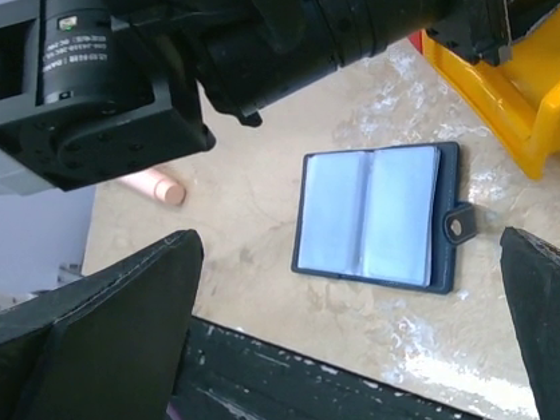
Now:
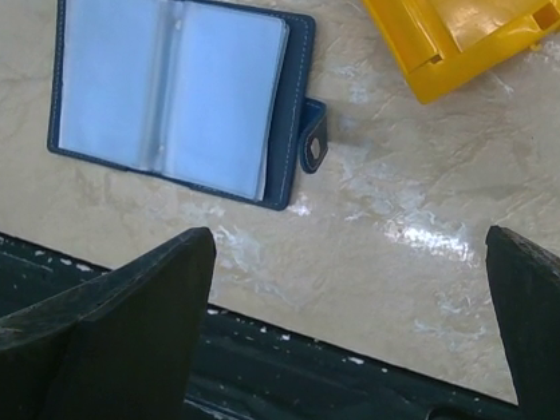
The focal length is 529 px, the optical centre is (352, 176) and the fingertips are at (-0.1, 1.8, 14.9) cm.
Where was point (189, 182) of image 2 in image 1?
[378, 279]
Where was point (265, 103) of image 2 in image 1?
[427, 208]
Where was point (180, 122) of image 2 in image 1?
[372, 234]
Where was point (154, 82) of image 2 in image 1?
[356, 209]
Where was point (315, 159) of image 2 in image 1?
[457, 235]
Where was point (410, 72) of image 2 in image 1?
[518, 157]
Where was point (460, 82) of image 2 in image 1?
[547, 150]
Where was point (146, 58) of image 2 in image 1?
[351, 193]
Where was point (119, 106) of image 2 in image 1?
[335, 230]
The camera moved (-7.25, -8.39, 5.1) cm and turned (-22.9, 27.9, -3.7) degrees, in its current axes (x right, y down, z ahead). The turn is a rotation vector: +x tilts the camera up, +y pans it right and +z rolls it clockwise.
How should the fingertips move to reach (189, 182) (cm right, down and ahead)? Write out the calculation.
In image 1: (378, 279)
Lens distortion: small
Without the rotation = (378, 279) rotated by (22.9, -27.9, 3.7) degrees = (100, 52)
Shift in y = 52 - 182 = -130 px
Pixels from centre = 52 - 176 = -124 px
Depth = (focal length * move down - pixels from centre * move ahead) / shift = (529 * (-8.39) - (-124) * 5.1) / (-130) = (-4438.31 - (-632.4)) / (-130) = -3805.91 / (-130) = 29.3 cm
Right of the camera = (x - centre x) * depth / focal length = (189 - 352) * 29.3 / 529 = -9.0 cm
Down from the camera = (y - centre y) * depth / focal length = (182 - 176) * 29.3 / 529 = 0.3 cm
Offset = (right, down, depth) - fingertips = (-9.0, 0.3, 29.3) - (-0.1, 1.8, 14.9) = (-8.9, -1.5, 14.4) cm
Between the fingers? no
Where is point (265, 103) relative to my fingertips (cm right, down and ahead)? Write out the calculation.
In image 1: (427, 208)
Lens distortion: small
Without the rotation = (427, 208) rotated by (22.9, -27.9, 3.7) degrees = (159, -23)
Shift in y = -23 - 103 = -126 px
Pixels from centre = -23 - 176 = -199 px
Depth = (focal length * move down - pixels from centre * move ahead) / shift = (529 * (-8.39) - (-199) * 5.1) / (-126) = (-4438.31 - (-1014.9)) / (-126) = -3423.41 / (-126) = 27.2 cm
Right of the camera = (x - centre x) * depth / focal length = (265 - 352) * 27.2 / 529 = -4.5 cm
Down from the camera = (y - centre y) * depth / focal length = (103 - 176) * 27.2 / 529 = -3.8 cm
Offset = (right, down, depth) - fingertips = (-4.5, -3.8, 27.2) - (-0.1, 1.8, 14.9) = (-4.4, -5.6, 12.3) cm
Between the fingers? no
